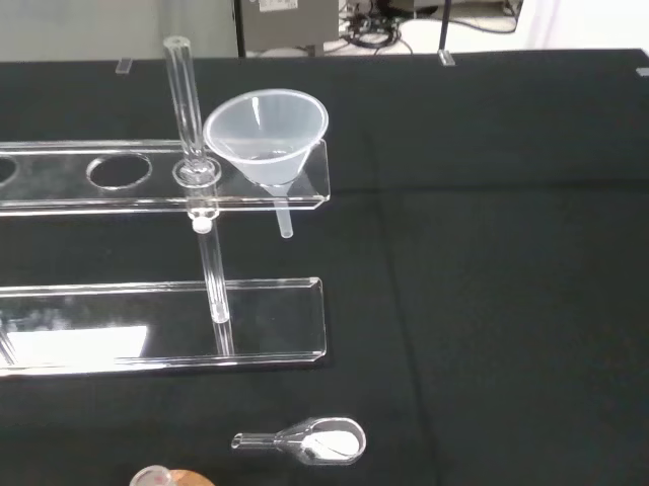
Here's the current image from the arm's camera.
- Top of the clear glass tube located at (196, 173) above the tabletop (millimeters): 284
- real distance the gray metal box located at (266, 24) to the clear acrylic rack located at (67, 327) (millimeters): 1650
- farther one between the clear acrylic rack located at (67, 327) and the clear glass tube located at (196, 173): clear acrylic rack
